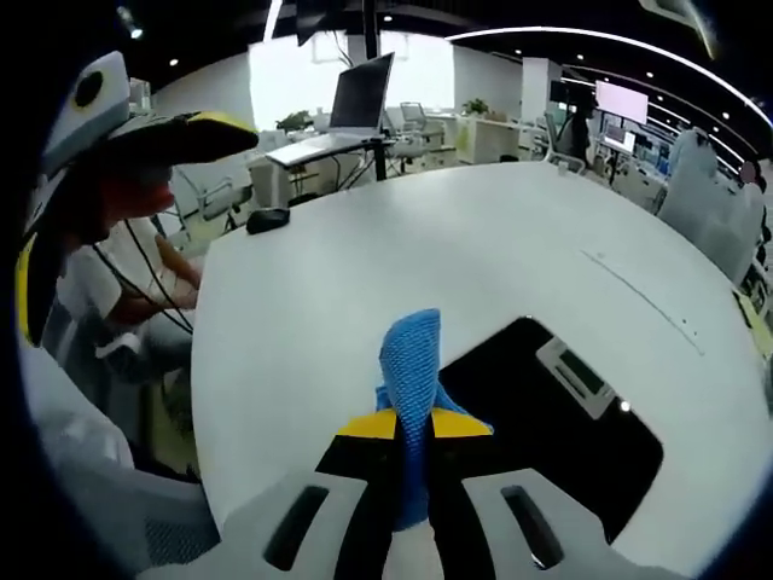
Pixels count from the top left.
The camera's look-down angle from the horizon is 42 degrees.
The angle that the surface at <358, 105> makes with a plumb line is 19 degrees.
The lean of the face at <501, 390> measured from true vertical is 90 degrees.
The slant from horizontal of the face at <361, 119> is 71 degrees.
